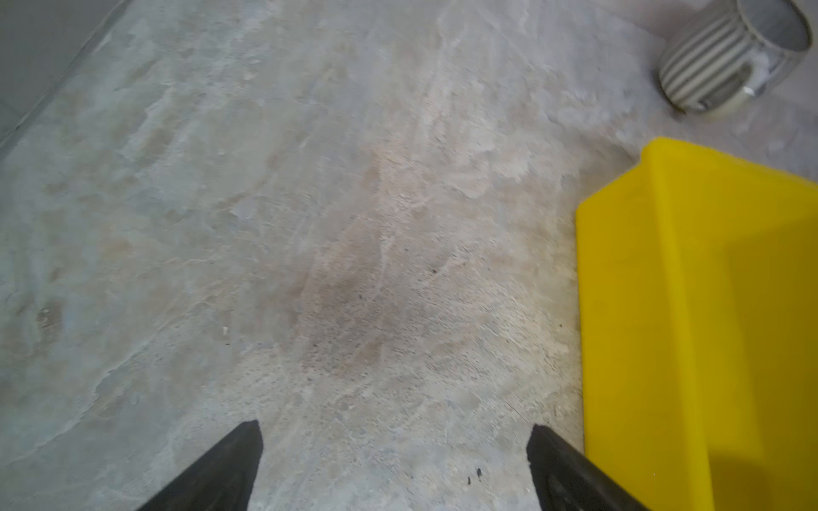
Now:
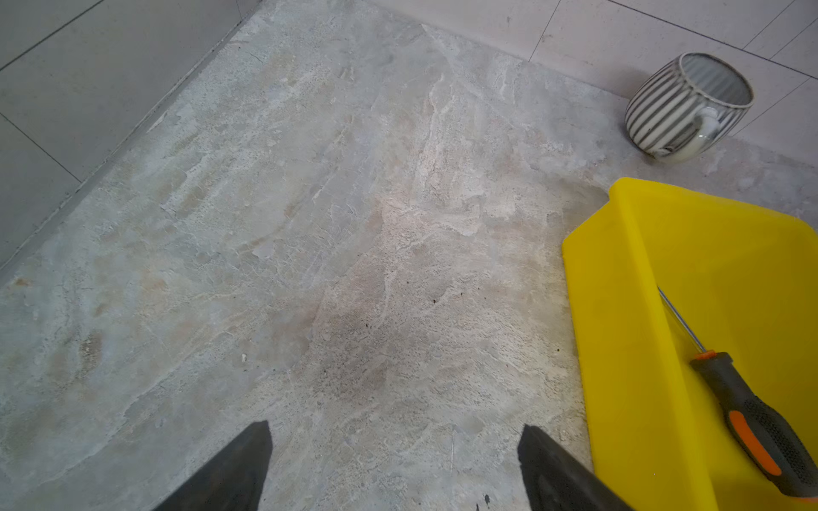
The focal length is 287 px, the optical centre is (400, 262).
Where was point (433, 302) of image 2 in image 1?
[433, 272]
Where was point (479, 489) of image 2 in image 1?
[472, 463]
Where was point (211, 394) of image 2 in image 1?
[191, 368]
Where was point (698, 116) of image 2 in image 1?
[747, 65]
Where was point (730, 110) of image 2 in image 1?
[784, 58]
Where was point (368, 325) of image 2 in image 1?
[362, 296]
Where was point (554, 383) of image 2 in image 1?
[554, 360]
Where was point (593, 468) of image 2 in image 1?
[586, 445]
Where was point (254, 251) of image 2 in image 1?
[233, 209]
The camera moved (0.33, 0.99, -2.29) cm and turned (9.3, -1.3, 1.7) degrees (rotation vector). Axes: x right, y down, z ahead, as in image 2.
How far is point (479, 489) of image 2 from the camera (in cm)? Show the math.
Match in image 1: (472, 463)
Lens distortion: small, but non-square pixels can throw off triangulation
Estimated depth ≈ 18.2 cm
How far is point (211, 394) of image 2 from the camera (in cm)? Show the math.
Match in image 1: (191, 368)
Lens distortion: small, but non-square pixels can throw off triangulation
Estimated depth ≈ 18.0 cm
